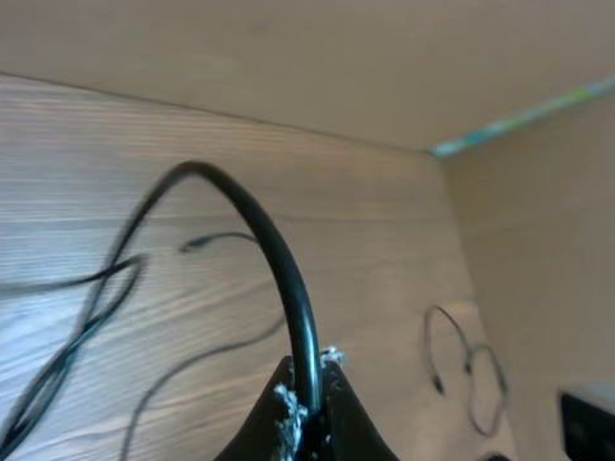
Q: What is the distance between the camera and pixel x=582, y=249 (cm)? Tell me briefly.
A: Looking through the camera, pixel x=582, y=249 is about 88.0 cm away.
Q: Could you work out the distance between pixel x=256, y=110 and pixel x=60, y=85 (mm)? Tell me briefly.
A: Between pixel x=256, y=110 and pixel x=60, y=85, the distance is 267 mm.
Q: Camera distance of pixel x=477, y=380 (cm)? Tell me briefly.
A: The range from the camera to pixel x=477, y=380 is 94.3 cm.
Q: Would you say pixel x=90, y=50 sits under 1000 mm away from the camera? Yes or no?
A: Yes
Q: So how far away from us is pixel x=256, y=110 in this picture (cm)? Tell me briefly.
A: In camera coordinates, pixel x=256, y=110 has a depth of 65.1 cm.
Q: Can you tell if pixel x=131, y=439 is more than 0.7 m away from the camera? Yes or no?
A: No
